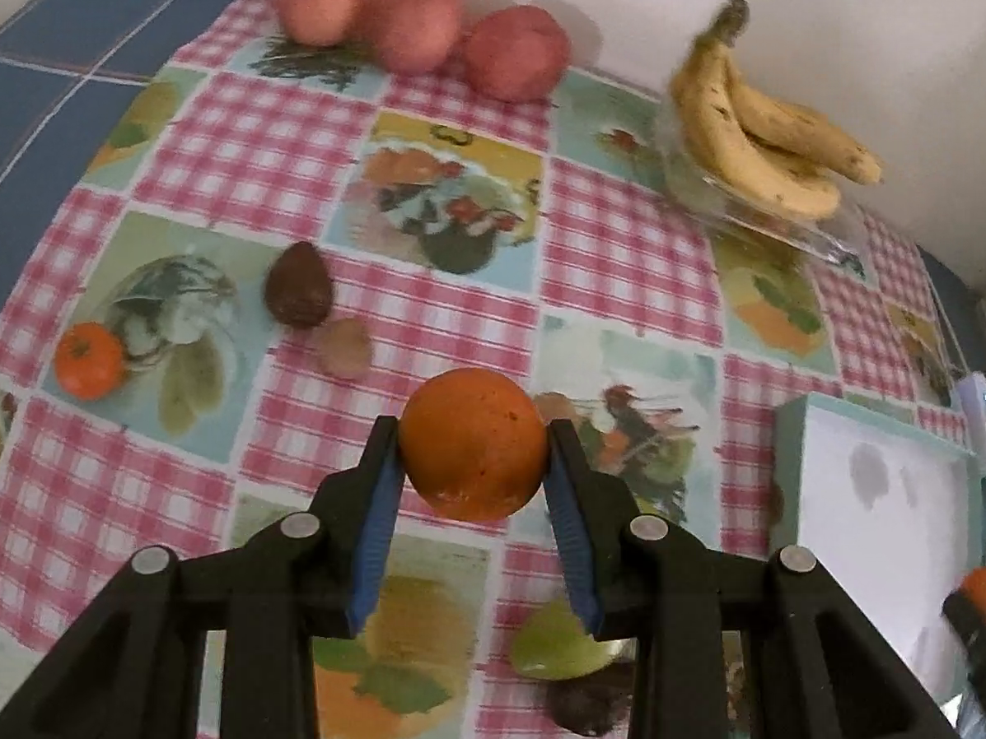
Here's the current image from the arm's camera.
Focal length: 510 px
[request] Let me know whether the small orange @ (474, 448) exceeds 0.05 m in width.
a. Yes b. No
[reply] b
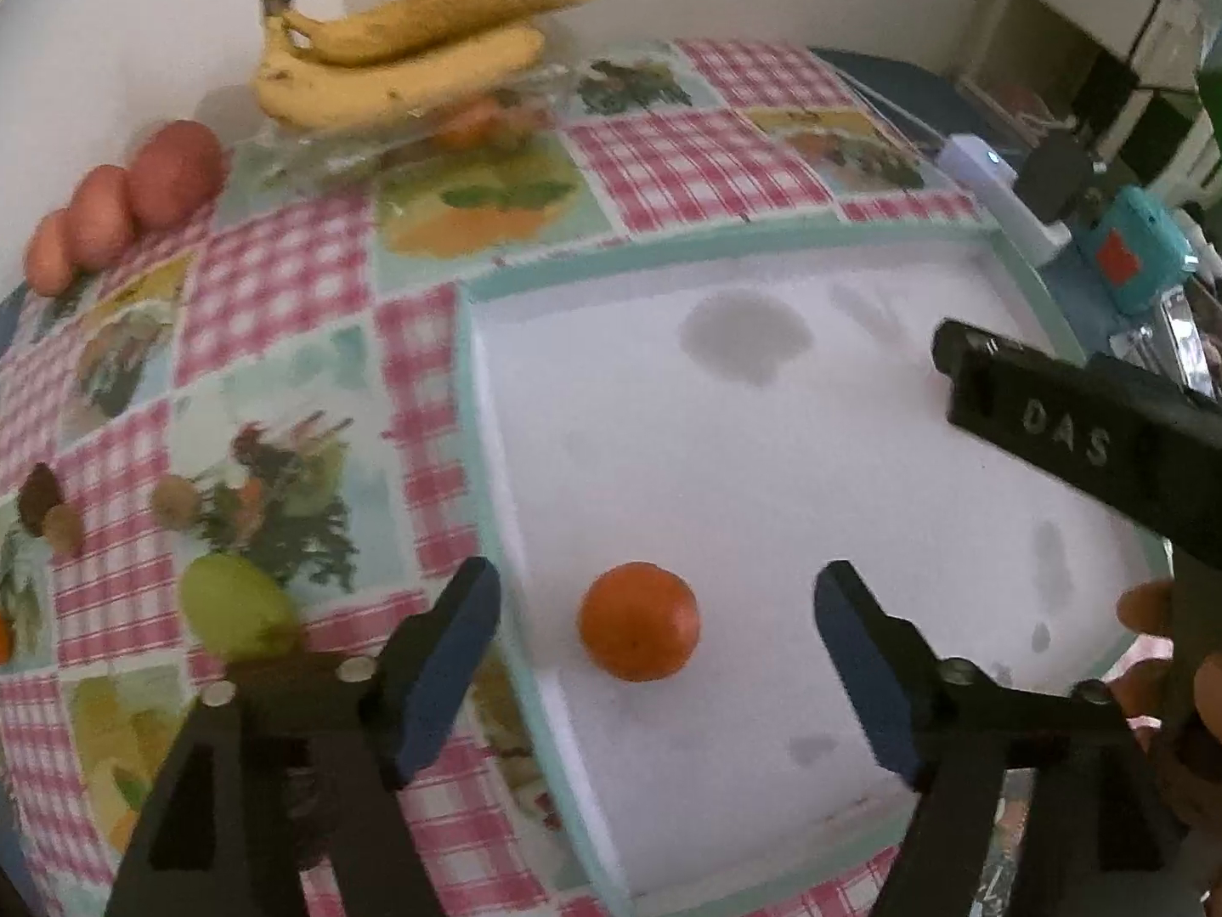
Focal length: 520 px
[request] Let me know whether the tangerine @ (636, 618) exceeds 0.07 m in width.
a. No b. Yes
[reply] a
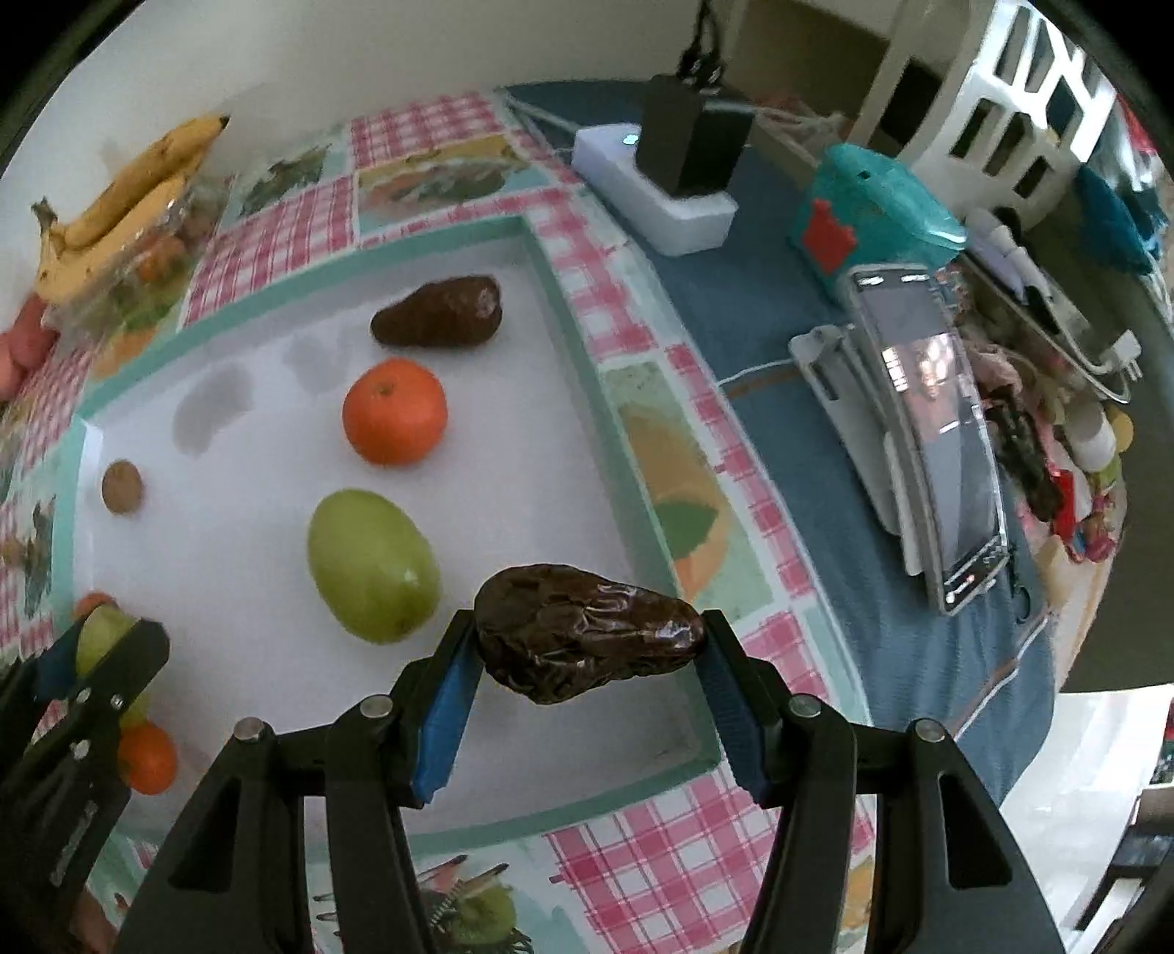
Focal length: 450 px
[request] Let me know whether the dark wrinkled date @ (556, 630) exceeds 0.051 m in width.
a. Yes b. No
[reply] b
